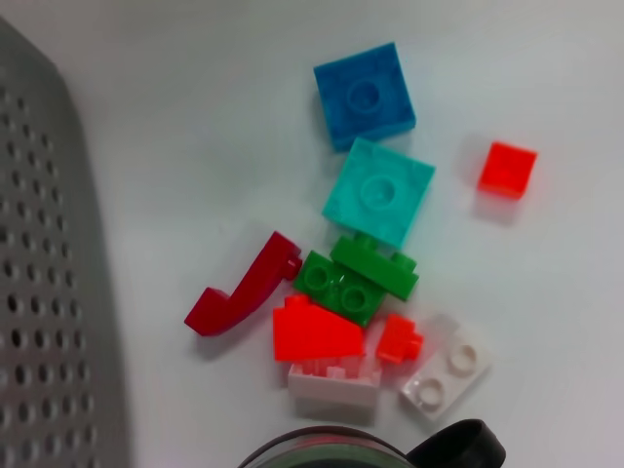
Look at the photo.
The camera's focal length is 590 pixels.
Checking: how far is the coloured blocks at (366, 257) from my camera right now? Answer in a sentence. It's 0.208 m away.
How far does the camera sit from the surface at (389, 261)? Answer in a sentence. The camera is 0.205 m from the surface at (389, 261).
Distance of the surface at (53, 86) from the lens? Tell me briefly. 0.232 m from the camera.
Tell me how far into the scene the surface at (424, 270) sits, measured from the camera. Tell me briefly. 0.219 m.
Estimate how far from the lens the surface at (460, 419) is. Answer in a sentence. It's 0.208 m away.
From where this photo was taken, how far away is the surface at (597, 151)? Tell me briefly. Around 0.214 m.
